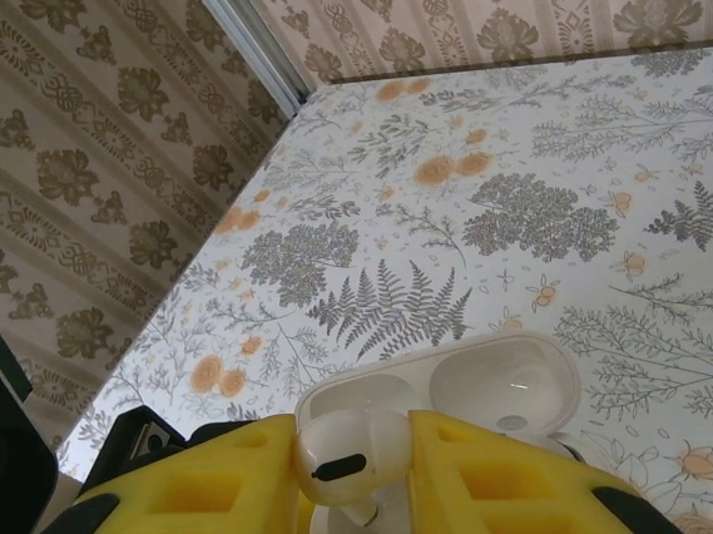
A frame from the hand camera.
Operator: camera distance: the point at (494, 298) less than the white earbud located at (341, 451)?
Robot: no
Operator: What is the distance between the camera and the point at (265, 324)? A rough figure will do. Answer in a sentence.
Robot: The depth of the point at (265, 324) is 49 cm.
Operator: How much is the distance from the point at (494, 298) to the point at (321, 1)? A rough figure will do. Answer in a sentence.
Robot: The 3D distance between the point at (494, 298) and the point at (321, 1) comes to 46 cm.
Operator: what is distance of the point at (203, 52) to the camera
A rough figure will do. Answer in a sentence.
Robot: The distance from the camera to the point at (203, 52) is 67 cm.
